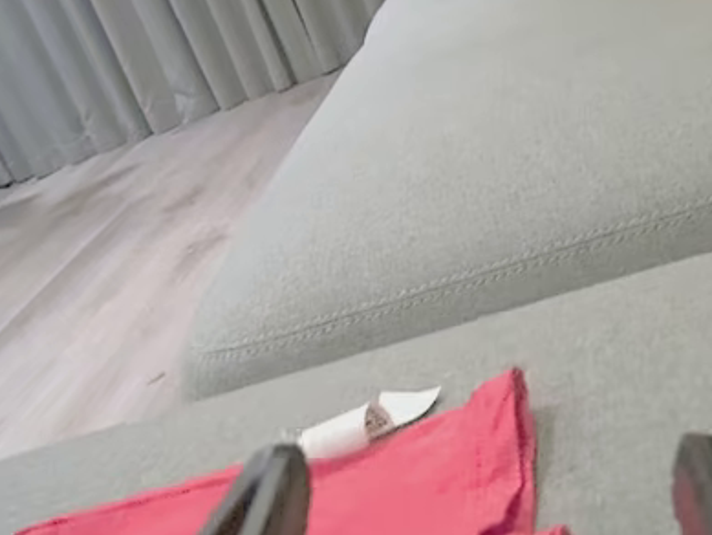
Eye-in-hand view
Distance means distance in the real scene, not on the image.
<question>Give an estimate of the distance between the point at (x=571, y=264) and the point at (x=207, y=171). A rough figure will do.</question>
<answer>Roughly 2.40 m</answer>
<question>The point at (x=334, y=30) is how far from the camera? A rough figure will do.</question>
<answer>Roughly 3.66 m</answer>
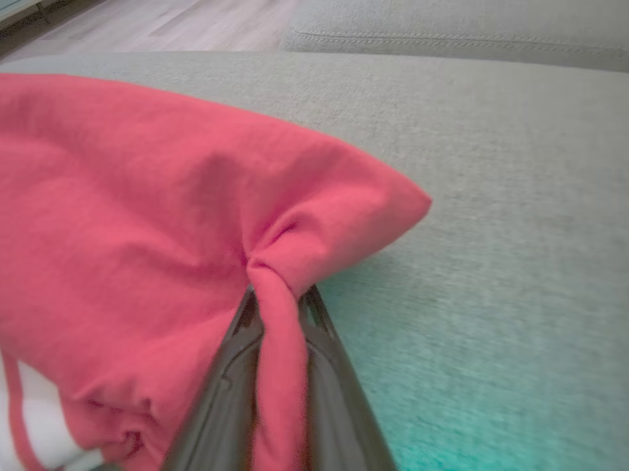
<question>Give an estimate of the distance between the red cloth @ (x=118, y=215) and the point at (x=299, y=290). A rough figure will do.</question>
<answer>Roughly 0.07 m</answer>
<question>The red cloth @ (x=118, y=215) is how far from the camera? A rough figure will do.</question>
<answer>Roughly 0.10 m</answer>
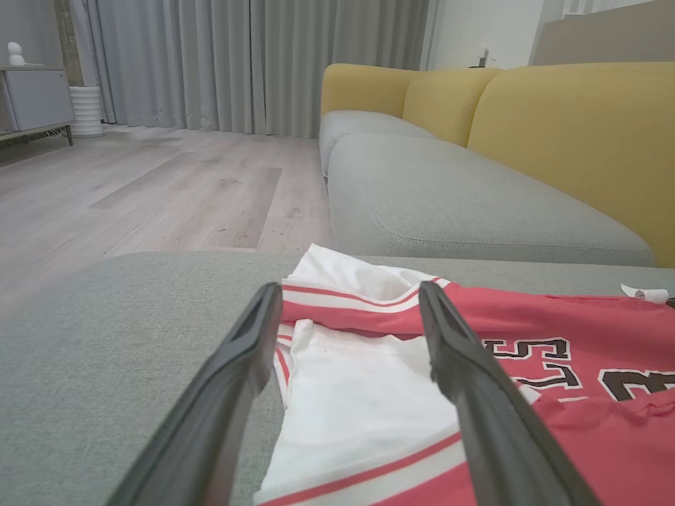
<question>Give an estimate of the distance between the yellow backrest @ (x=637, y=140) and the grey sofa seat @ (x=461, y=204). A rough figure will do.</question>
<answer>Roughly 0.45 m</answer>
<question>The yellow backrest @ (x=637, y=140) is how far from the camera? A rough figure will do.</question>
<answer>Roughly 0.71 m</answer>
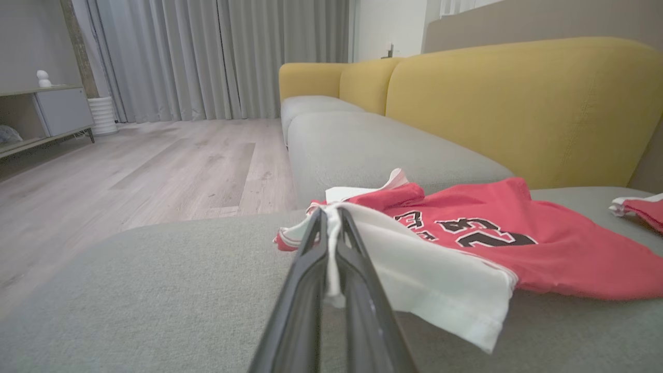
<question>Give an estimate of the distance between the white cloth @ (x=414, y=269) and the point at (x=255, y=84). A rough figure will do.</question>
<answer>Roughly 3.60 m</answer>
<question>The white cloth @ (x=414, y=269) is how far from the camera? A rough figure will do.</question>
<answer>Roughly 0.12 m</answer>
